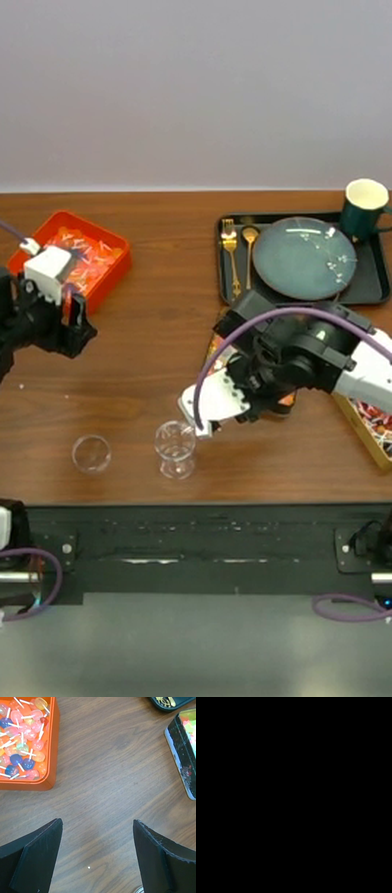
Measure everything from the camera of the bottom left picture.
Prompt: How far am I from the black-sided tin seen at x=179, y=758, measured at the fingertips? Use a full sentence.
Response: The gap between the jaw tips and the black-sided tin seen at x=179, y=758 is about 25.5 cm.

